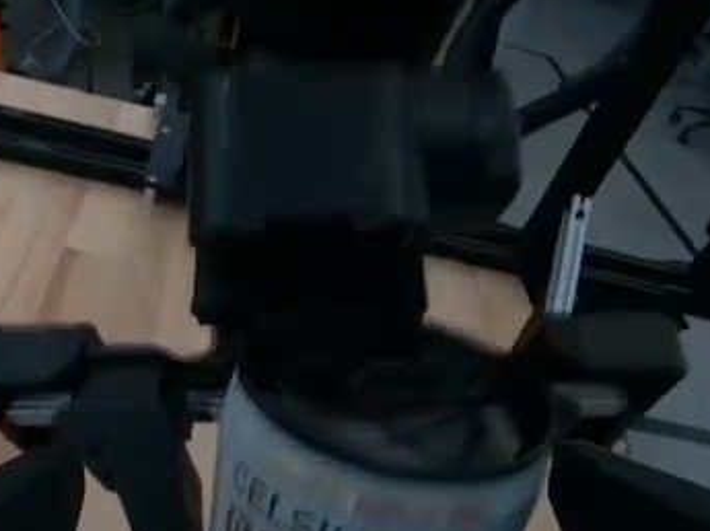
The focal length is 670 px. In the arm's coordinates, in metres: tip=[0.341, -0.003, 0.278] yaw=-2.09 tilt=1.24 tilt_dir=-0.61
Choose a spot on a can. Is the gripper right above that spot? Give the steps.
Can: pixel (385, 447)
Where the gripper would land: (331, 476)
Gap right in the picture ~ 0.004 m
Gap up in the picture ~ -0.003 m
Picture right, in the arm's axes = (cos(yaw), sin(yaw)) = (cos(-2.09), sin(-2.09)) = (-0.496, -0.868)
Picture up, in the arm's axes = (-sin(yaw), cos(yaw)) = (0.868, -0.496)
Move = gap right * picture right + gap up * picture up = 0.004 * (-0.496, -0.868) + (-0.003) * (0.868, -0.496) = (-0.005, -0.002) m
Goal = tip + move = (0.341, -0.003) + (-0.005, -0.002) = (0.336, -0.005) m
Length of the move = sqrt((-0.005)**2 + (-0.002)**2) = 0.005 m
Lined up (within 0.02 m)? 0.005 < 0.02, so yes
